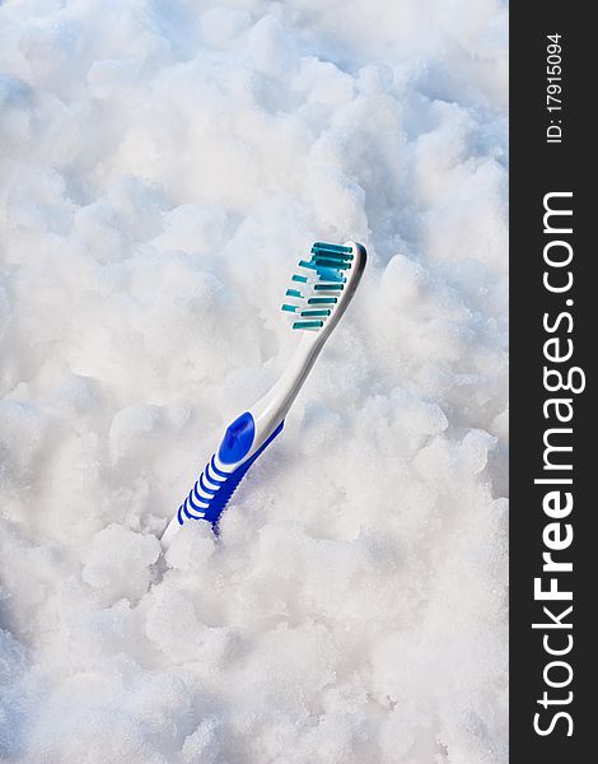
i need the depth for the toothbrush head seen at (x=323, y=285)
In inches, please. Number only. 23.7
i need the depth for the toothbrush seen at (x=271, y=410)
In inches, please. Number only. 23.9
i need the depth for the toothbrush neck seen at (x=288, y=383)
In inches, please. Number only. 23.9
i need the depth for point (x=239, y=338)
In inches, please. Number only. 26.5
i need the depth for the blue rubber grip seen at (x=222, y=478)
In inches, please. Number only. 24.0
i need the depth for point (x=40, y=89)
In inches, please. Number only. 29.3
